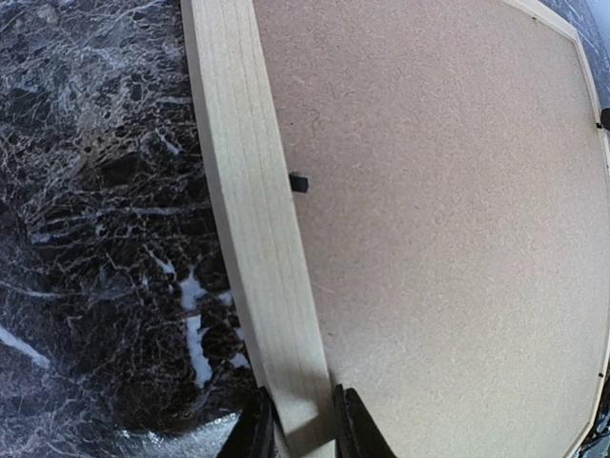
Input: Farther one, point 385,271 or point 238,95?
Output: Point 385,271, it's more distant.
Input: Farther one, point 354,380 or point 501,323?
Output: Point 501,323, it's more distant.
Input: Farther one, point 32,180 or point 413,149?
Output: Point 413,149, it's more distant.
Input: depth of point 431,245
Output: That's 0.115 m.
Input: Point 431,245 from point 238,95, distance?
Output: Looks like 0.085 m.
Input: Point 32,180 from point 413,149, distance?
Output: Around 0.132 m.
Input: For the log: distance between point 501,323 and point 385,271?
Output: Just about 0.077 m.
